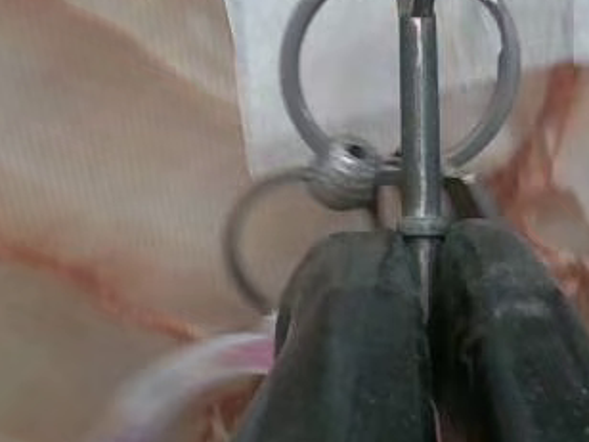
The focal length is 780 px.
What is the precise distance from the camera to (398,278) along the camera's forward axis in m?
0.08

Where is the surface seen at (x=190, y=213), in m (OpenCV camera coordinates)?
(-0.020, -0.002, 0.154)

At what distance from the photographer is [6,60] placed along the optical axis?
0.13 meters

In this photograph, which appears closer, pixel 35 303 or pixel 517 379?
pixel 517 379

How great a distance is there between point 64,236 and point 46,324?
0.02 metres

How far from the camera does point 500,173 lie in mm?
164

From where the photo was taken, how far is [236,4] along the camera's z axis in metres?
0.14

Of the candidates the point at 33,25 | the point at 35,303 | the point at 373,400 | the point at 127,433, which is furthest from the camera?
the point at 127,433

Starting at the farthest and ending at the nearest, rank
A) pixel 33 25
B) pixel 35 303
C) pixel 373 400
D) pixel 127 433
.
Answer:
pixel 127 433 → pixel 35 303 → pixel 33 25 → pixel 373 400

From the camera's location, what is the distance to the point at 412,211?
108 mm

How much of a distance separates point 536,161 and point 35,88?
10.2cm

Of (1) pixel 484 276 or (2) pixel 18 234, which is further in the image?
(2) pixel 18 234

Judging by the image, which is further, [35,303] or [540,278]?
[35,303]

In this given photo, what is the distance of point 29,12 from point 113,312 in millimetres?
62

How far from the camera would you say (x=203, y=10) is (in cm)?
13.6

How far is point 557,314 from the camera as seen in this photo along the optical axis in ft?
0.23

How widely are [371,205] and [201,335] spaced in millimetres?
48

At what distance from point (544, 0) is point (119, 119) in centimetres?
8.4

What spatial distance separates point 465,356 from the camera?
7.0cm

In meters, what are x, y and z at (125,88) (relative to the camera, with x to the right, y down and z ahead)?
(-0.030, -0.024, 0.140)

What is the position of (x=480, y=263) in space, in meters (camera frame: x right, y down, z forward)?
(0.020, 0.004, 0.080)

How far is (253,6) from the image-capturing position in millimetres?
137
